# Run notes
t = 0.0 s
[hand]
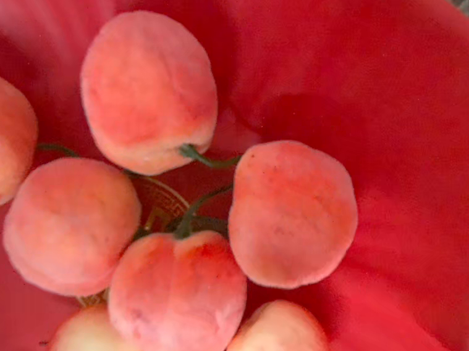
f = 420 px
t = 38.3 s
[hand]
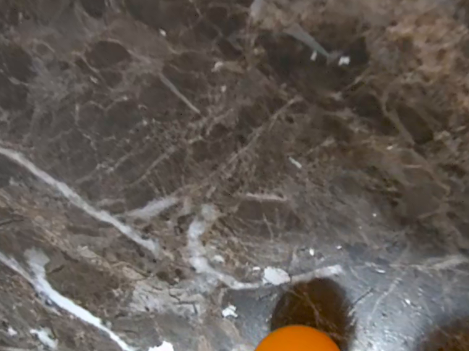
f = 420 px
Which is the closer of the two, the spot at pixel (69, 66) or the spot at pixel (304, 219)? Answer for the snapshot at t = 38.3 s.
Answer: spot at pixel (304, 219)
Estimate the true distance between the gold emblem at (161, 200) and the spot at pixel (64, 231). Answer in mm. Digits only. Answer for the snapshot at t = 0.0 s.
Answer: 41
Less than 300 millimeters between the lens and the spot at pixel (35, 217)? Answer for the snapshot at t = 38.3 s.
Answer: Yes
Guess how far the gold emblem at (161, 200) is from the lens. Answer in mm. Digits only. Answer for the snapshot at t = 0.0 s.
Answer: 162
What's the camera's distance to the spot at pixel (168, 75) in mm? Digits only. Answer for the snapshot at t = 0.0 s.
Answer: 118
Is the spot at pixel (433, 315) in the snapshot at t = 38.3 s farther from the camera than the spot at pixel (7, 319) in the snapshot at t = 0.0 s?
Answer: No
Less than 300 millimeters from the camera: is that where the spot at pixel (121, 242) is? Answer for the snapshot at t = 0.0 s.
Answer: Yes
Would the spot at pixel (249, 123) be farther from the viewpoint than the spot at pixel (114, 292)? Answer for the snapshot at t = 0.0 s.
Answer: Yes
